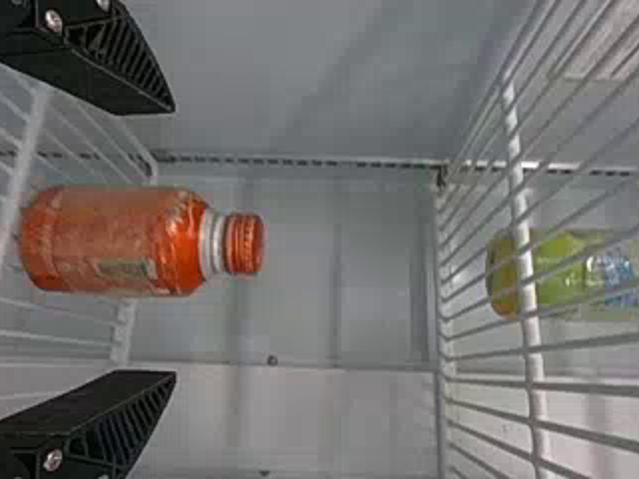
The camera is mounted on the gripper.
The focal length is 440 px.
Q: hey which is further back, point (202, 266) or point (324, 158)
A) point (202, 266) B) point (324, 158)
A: B
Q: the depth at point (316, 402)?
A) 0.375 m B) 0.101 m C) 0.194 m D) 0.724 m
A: A
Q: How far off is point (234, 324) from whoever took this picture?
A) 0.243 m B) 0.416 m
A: B
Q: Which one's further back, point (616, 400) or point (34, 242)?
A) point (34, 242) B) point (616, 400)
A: B
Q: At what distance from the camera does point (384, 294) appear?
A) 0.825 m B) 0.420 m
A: B
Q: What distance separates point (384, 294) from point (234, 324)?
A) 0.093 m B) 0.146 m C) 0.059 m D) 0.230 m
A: B
